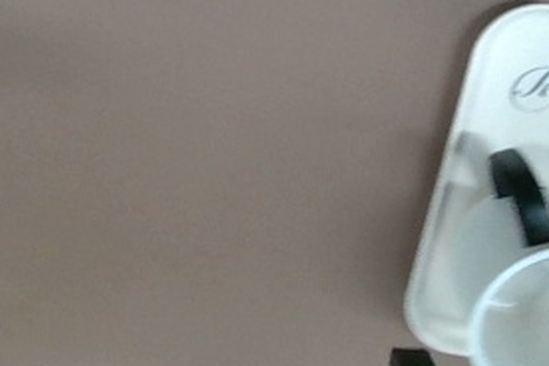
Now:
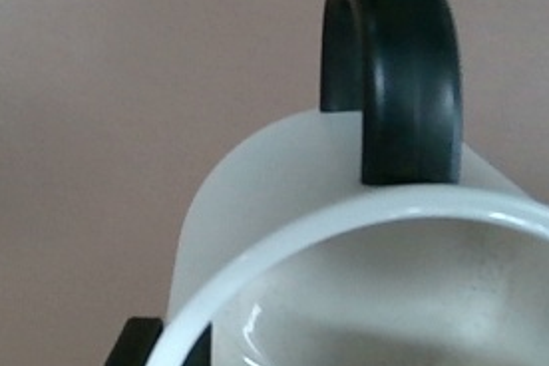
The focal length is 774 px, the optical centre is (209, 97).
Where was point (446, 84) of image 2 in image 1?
moved
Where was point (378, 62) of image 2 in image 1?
moved
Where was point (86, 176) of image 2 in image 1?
out of view
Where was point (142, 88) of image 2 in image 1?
out of view
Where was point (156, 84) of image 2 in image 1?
out of view
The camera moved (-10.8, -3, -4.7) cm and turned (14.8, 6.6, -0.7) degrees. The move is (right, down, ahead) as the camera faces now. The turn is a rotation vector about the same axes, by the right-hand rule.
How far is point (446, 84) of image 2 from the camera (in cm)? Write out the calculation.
In image 1: it moved, so can't triangulate
Depth by eye ≈ 13.3 cm
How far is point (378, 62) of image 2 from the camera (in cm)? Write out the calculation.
In image 1: it moved, so can't triangulate
Depth by eye ≈ 13.3 cm
